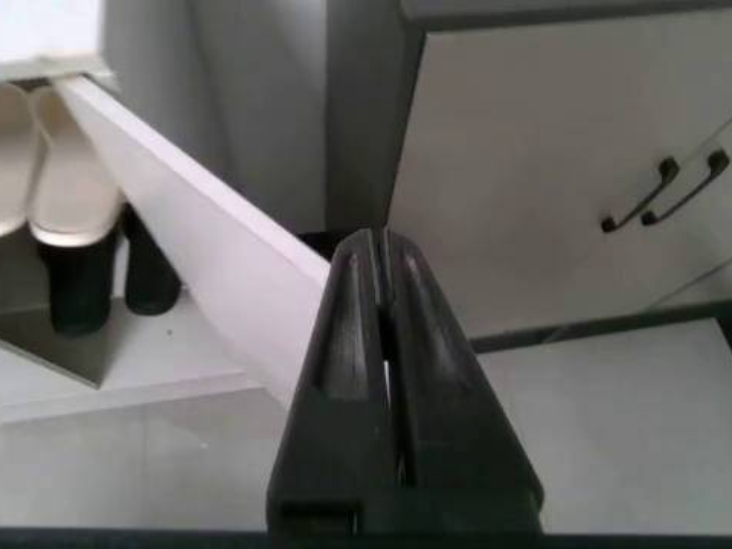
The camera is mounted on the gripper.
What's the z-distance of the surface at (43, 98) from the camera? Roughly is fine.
Approx. 50cm.

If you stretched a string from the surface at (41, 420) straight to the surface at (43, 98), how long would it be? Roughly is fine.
Approx. 71cm.

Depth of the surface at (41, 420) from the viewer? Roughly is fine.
Approx. 94cm.

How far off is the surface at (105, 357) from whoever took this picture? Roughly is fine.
Approx. 86cm.

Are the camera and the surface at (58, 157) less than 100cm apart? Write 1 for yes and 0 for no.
1

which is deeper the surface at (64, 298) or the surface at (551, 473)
The surface at (551, 473).

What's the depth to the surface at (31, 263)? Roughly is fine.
Approx. 69cm.

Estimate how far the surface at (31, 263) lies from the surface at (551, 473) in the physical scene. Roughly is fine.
Approx. 97cm.

